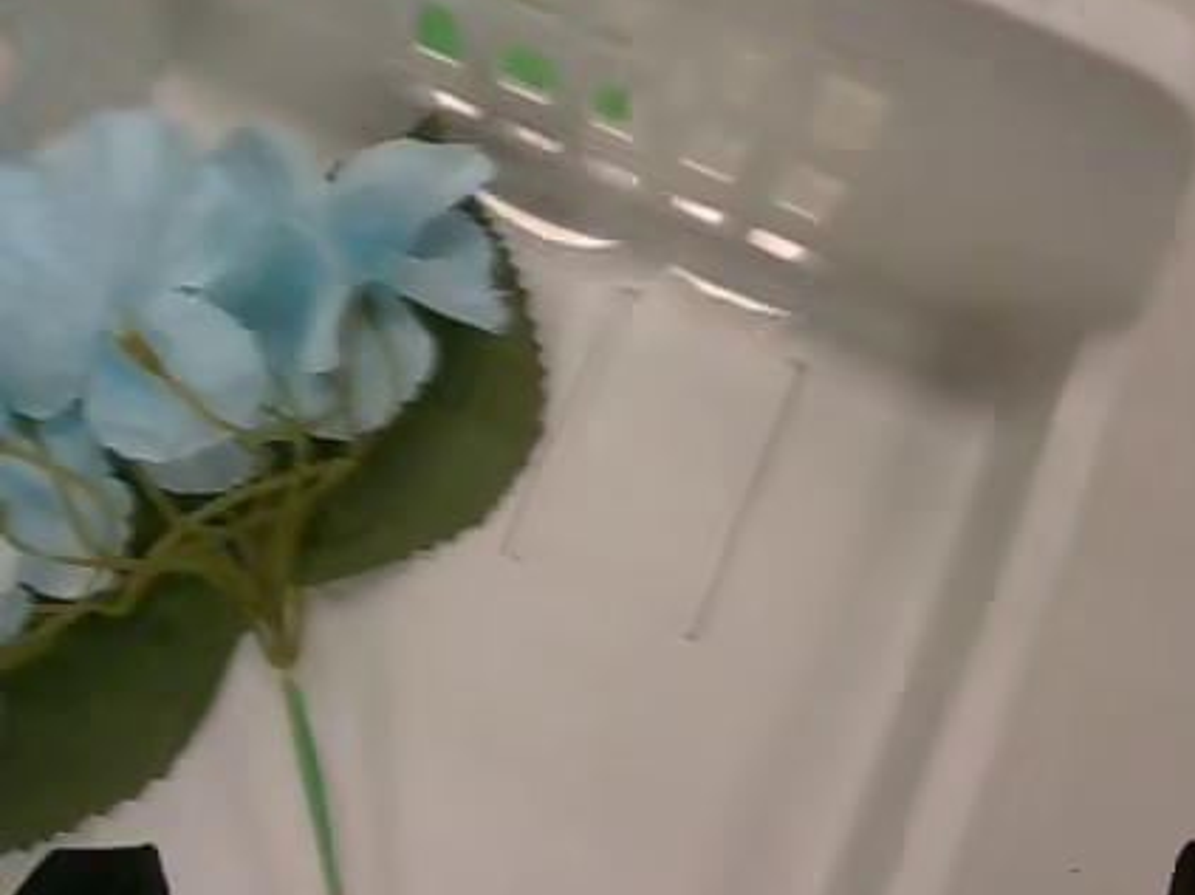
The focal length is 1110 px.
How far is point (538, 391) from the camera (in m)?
0.283
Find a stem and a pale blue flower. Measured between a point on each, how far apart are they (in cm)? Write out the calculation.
Stem: pixel (303, 741), depth: about 25.8 cm
Pale blue flower: pixel (111, 258), depth: about 21.9 cm
Offset across the image: about 11.4 cm
Depth offset = 25.8 - 21.9 = 3.9 cm
Straight-line distance = sqrt(offset across the image^2 + depth offset^2) = sqrt(11.4^2 + 3.9^2) = 12.0 cm
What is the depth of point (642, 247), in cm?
29.4
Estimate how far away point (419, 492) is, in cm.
27.4
